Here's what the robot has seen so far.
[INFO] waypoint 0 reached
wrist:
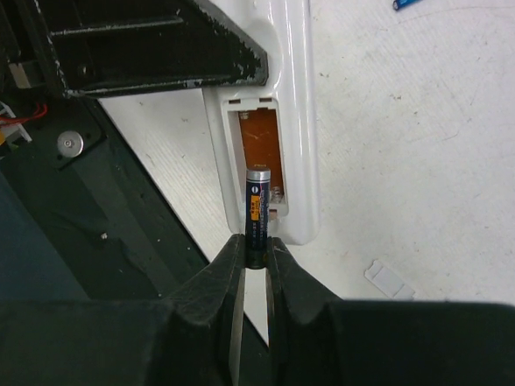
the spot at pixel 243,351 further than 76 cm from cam no
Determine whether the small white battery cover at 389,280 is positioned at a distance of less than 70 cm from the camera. yes
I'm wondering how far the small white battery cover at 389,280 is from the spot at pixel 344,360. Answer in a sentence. Taking depth into account, the spot at pixel 344,360 and the small white battery cover at 389,280 are 37.4 cm apart.
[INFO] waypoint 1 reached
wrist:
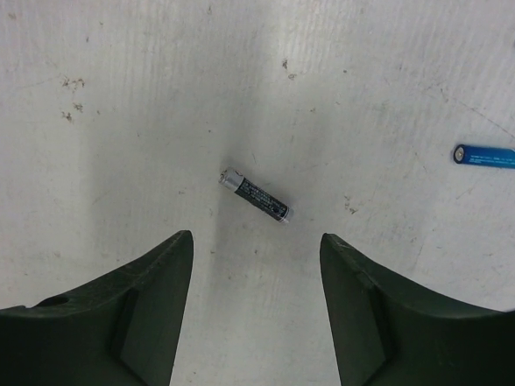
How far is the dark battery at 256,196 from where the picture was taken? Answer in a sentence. The range from the camera to the dark battery at 256,196 is 18.0 cm.
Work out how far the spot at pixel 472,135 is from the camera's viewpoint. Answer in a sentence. In this image, the depth of the spot at pixel 472,135 is roughly 17.5 cm.
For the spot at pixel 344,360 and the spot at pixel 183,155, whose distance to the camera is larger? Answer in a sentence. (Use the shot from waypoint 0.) In terms of distance to the camera, between the spot at pixel 344,360 and the spot at pixel 183,155 the larger belongs to the spot at pixel 183,155.
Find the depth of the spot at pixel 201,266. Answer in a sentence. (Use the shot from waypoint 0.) In camera coordinates, the spot at pixel 201,266 has a depth of 38.2 cm.
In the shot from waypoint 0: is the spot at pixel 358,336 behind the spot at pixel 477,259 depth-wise no
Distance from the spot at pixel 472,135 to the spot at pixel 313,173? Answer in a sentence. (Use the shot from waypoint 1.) The real-world distance between the spot at pixel 313,173 and the spot at pixel 472,135 is approximately 8.4 cm.
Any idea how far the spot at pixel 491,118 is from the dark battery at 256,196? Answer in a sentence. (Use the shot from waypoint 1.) The dark battery at 256,196 lies at a distance from the spot at pixel 491,118 of about 12.6 cm.
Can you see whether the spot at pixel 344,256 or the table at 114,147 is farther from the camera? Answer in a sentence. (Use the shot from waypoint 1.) Between the spot at pixel 344,256 and the table at 114,147, the greater distance from the camera belongs to the table at 114,147.
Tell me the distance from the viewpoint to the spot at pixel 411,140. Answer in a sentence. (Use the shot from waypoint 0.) From the lens, the spot at pixel 411,140 is about 36.3 cm away.
